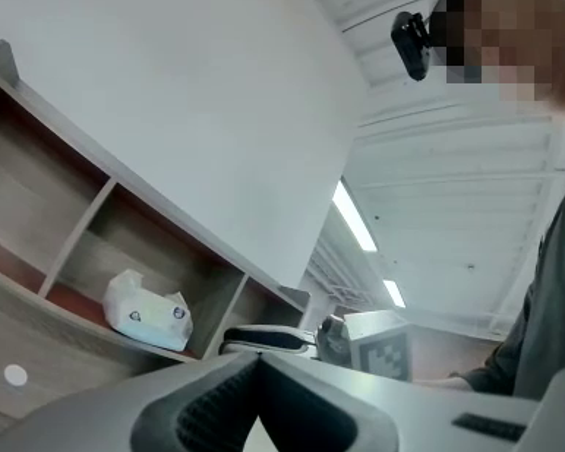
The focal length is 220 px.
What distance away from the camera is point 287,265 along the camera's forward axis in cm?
76.2

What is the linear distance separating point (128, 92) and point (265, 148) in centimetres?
41.9

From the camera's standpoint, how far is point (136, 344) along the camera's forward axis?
28.7cm

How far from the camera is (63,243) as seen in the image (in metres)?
0.30

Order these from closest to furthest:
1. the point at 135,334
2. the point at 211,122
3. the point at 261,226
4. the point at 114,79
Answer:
the point at 135,334 < the point at 114,79 < the point at 211,122 < the point at 261,226

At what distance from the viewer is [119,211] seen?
0.38m

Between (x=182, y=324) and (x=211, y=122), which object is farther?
(x=211, y=122)

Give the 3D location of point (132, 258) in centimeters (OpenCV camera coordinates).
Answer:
(-31.3, 6.3, 39.8)

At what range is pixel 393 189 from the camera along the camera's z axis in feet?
7.71

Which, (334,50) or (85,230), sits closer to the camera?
(85,230)

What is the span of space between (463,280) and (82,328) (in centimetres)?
428.0

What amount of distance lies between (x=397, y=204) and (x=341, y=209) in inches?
31.98

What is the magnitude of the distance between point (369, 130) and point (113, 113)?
2021mm

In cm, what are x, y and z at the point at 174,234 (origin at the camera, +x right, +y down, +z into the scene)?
(-23.1, 1.6, 44.2)

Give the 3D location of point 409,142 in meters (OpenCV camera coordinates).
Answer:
(1.125, -0.751, 1.821)

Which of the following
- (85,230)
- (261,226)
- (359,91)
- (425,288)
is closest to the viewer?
(85,230)

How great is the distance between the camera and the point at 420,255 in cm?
305.4

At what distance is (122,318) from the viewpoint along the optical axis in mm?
269

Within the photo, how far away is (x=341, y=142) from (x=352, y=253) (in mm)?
3109

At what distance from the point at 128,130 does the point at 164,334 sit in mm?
428

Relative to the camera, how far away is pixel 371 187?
2484 millimetres

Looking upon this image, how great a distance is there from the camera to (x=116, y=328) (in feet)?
0.86
